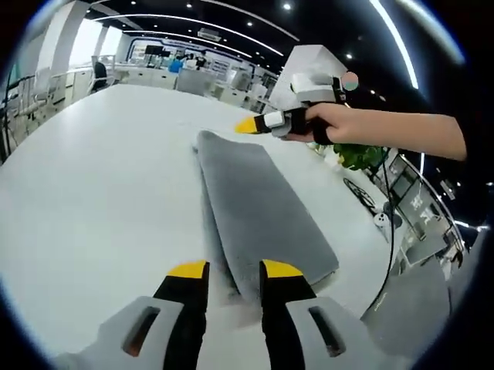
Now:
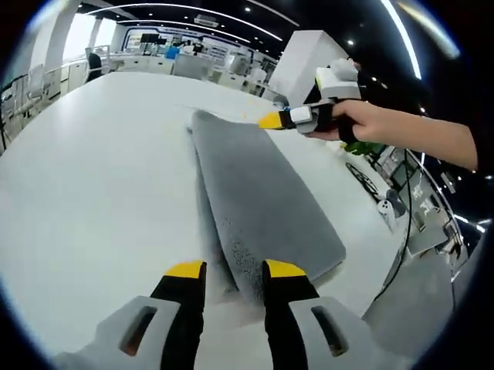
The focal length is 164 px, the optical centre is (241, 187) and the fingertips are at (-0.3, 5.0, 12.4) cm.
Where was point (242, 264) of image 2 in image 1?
[243, 272]
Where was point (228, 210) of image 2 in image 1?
[231, 224]
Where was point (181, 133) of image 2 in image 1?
[187, 152]
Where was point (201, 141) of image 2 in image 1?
[206, 161]
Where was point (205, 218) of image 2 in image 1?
[210, 231]
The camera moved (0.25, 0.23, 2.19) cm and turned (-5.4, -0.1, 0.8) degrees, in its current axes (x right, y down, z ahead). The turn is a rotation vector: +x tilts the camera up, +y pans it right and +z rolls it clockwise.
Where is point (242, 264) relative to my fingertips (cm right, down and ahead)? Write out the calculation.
In image 1: (243, 272)
Lens distortion: too large to triangulate
Estimated depth ~ 13.2 cm
Right of the camera ~ 0.1 cm
Down from the camera ~ 6.8 cm
From the fingertips = (right, down, depth) - fingertips = (0.1, 6.8, 13.2) - (-0.3, 5.0, 12.4) = (0.4, 1.8, 0.8) cm
Is that point where the fingertips would close? maybe
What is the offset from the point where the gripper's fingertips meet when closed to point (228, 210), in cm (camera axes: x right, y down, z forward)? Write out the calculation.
In image 1: (231, 224)
Lens distortion: small
Without the rotation = (231, 224) rotated by (5.4, 0.1, -0.8) degrees = (232, 208)
Disparity in x = 232 - 228 = 4 px, too small to triangulate
Estimated depth ~ 17.1 cm
Right of the camera = (x - centre x) * depth / focal length = (228 - 241) * 17.1 / 164 = -1.4 cm
Down from the camera = (y - centre y) * depth / focal length = (210 - 187) * 17.1 / 164 = 2.4 cm
From the fingertips = (right, down, depth) - fingertips = (-1.4, 2.4, 17.1) - (-0.3, 5.0, 12.4) = (-1.1, -2.6, 4.7) cm
Is that point where the fingertips would close? no
